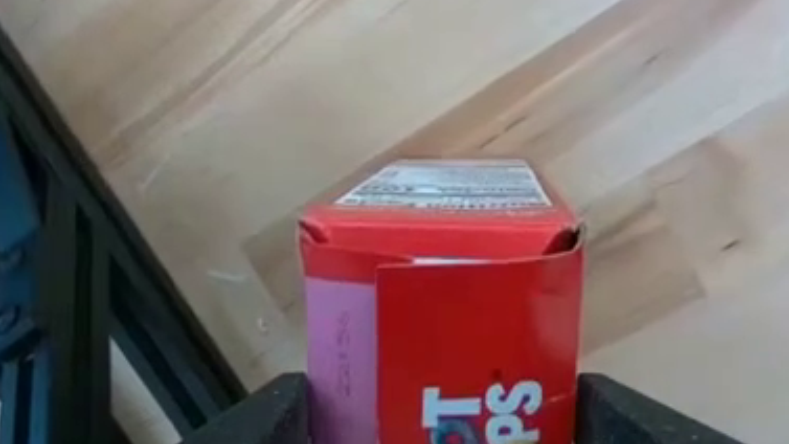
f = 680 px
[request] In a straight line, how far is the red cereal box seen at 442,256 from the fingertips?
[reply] Distance is 1.0 inches.
